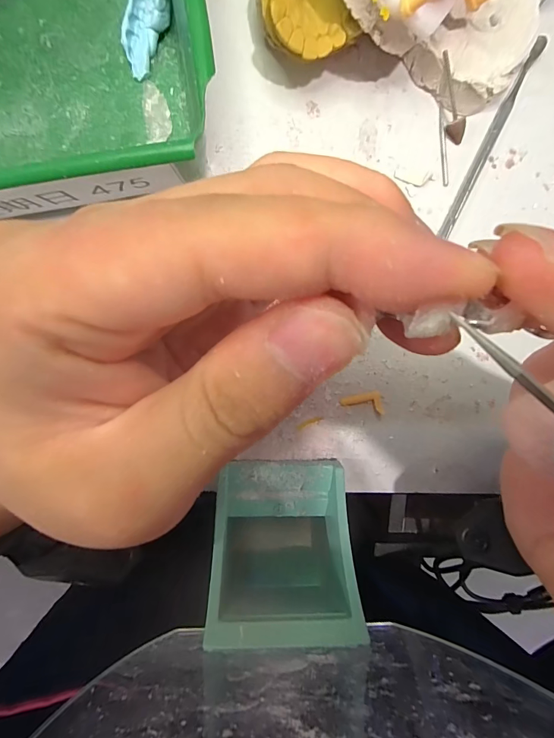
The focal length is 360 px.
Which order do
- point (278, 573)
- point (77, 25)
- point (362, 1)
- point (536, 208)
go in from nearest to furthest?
point (362, 1)
point (77, 25)
point (536, 208)
point (278, 573)

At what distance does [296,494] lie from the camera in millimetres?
219

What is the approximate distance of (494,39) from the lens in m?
0.193

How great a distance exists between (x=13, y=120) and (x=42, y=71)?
29mm

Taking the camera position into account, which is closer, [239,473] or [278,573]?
[239,473]

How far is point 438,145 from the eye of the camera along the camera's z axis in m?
0.209

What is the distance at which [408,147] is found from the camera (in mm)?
209

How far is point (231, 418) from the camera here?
6.6cm

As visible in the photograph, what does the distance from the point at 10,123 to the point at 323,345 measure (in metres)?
0.232

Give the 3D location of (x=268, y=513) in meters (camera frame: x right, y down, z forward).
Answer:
(-0.005, 0.088, 0.219)

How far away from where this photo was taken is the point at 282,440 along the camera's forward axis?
0.224m

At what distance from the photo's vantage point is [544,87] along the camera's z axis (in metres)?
0.210

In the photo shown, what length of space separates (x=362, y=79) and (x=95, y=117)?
149 millimetres

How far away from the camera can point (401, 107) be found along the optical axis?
0.674ft

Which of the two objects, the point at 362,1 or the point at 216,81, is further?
the point at 216,81

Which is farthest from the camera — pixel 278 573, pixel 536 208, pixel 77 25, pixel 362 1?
pixel 278 573

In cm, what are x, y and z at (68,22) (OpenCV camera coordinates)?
(-10.8, -18.0, 18.6)

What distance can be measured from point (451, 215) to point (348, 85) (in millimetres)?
94

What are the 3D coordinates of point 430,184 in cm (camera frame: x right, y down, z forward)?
(9.1, -10.9, 21.2)

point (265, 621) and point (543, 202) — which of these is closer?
point (265, 621)

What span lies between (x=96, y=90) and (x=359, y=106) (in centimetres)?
14.3

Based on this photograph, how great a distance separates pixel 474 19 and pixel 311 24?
3.70 inches

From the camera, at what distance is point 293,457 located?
0.737 ft
